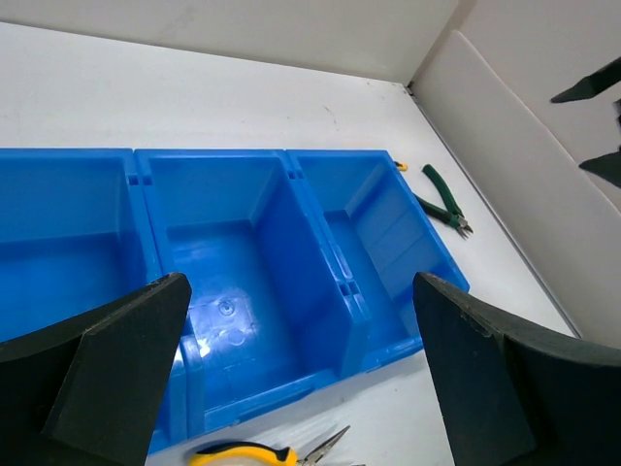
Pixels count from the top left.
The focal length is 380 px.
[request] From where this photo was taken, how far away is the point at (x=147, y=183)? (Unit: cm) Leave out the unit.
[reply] 31.9
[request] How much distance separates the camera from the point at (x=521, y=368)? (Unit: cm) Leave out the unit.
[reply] 7.3
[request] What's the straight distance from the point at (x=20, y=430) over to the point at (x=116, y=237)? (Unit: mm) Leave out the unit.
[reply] 360
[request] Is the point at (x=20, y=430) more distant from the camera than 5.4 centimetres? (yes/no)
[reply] yes
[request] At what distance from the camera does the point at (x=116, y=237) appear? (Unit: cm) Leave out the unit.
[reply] 39.2
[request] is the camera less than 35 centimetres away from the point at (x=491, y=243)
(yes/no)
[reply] no
